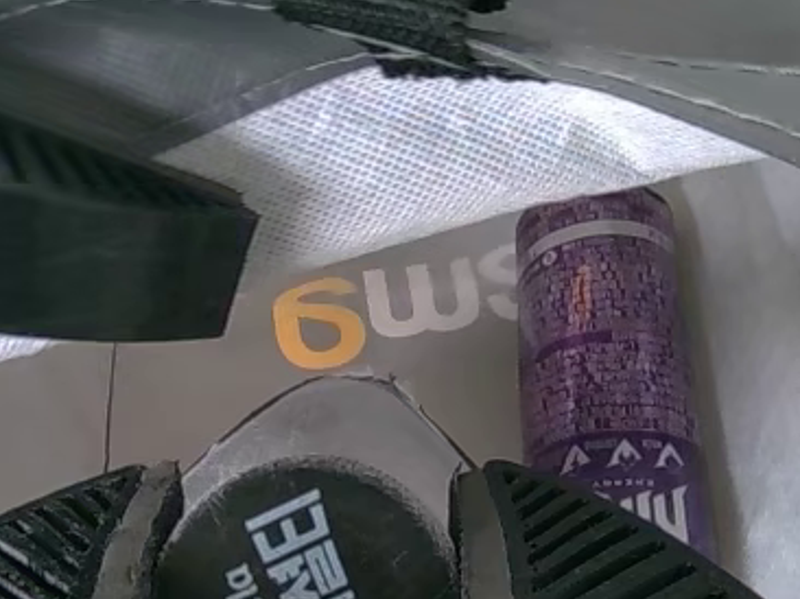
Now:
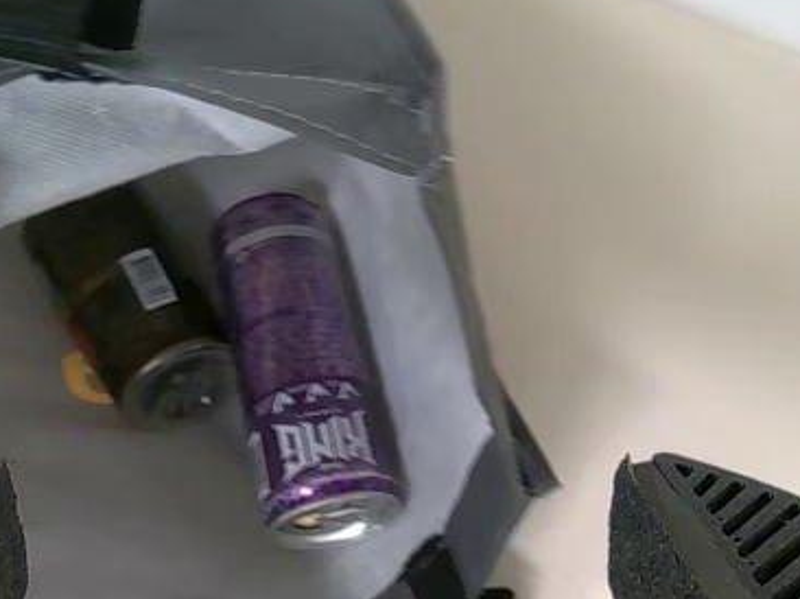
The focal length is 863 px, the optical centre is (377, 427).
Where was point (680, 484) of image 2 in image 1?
on the gripper
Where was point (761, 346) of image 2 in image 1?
out of view
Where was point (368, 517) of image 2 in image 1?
out of view
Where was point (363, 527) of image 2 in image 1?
out of view
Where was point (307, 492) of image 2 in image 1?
hidden
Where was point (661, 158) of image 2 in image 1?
out of view
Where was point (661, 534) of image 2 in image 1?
on the gripper
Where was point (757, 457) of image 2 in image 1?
out of view
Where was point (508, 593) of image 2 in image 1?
out of view
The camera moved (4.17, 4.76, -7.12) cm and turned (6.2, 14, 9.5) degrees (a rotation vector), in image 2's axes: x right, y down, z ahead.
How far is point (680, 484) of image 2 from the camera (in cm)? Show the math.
In image 1: it moves with the camera, so can't triangulate
Estimated depth: about 10.4 cm
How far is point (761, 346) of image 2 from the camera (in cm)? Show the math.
In image 1: out of view, so can't triangulate
Estimated depth: about 37.2 cm
